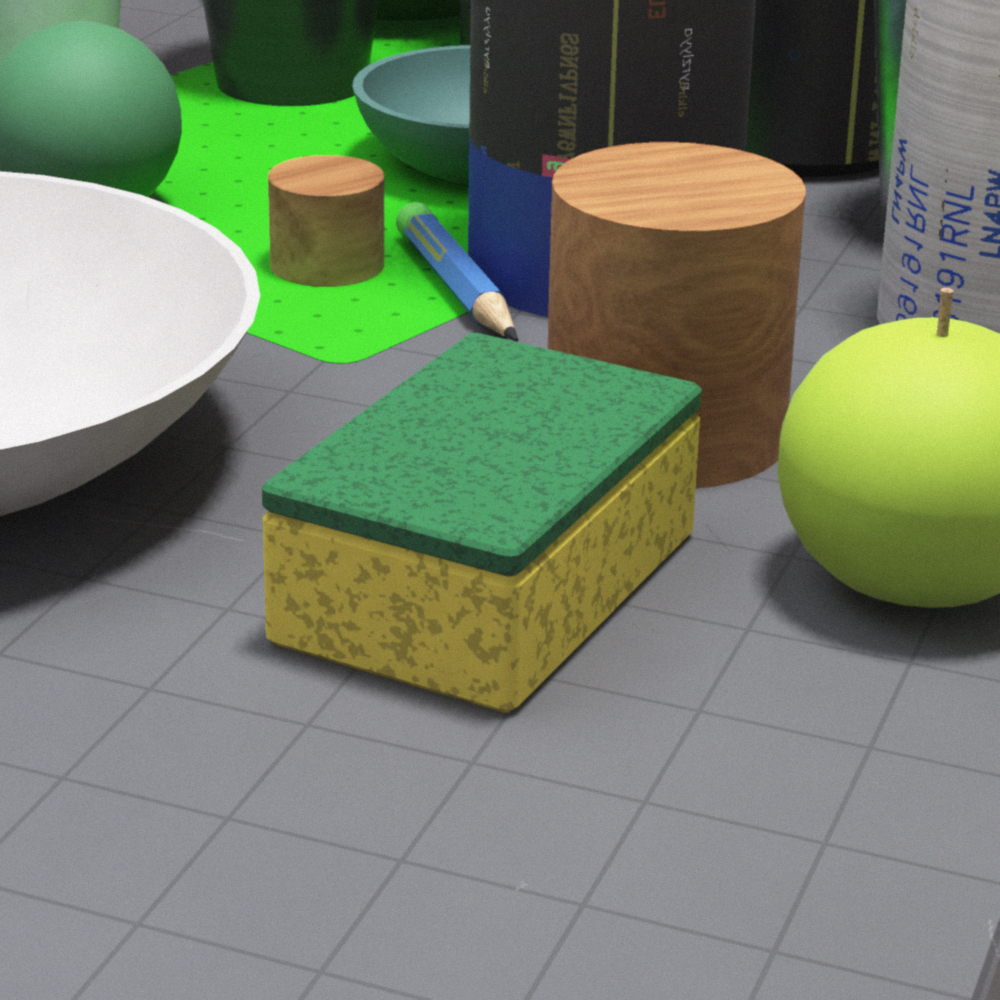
[INFO] closest to lens, the sponge located at (480, 518) or the ball located at (88, 108): the sponge
[INFO] closest to lens, point (727, 317) or the cylinder located at (326, 220): point (727, 317)
[INFO] closest to lens, point (535, 443) or point (269, 310): point (535, 443)
[INFO] closest to lens, point (784, 295) or point (513, 253): point (784, 295)
[INFO] depth to point (696, 294): 573 mm
[INFO] camera-to-point (625, 158) distance: 607 mm
